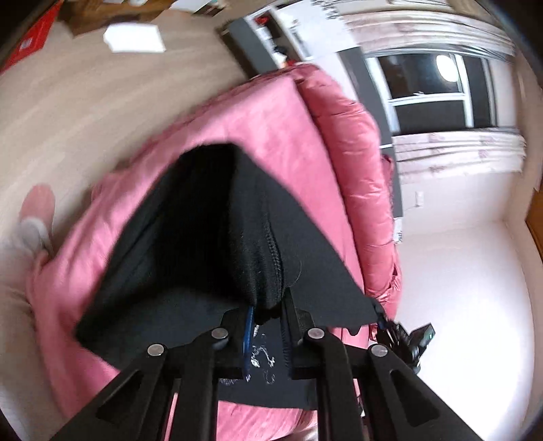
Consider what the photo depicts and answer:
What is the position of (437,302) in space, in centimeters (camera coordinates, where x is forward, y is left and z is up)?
(168.7, -193.5, -74.8)

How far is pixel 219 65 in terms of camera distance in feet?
3.109

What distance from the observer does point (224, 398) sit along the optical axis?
0.161m

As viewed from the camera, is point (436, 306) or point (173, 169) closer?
point (173, 169)

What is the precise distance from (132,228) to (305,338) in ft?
0.479

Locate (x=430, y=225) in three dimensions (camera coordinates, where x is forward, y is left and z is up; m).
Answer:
(2.185, -2.220, 0.151)

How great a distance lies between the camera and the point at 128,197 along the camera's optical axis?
0.507ft

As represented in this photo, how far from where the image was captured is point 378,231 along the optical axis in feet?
2.698

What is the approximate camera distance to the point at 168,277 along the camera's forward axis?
138 mm

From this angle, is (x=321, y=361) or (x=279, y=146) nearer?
(x=321, y=361)

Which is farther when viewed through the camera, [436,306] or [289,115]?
[436,306]

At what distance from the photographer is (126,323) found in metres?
0.106

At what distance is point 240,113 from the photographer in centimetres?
29.9

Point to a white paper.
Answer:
(135,38)

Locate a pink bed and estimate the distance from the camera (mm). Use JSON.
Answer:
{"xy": [271, 136], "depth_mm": 350}

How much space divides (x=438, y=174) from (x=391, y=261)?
150.8 cm

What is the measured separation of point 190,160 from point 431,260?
114.28 inches

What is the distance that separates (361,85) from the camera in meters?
1.251
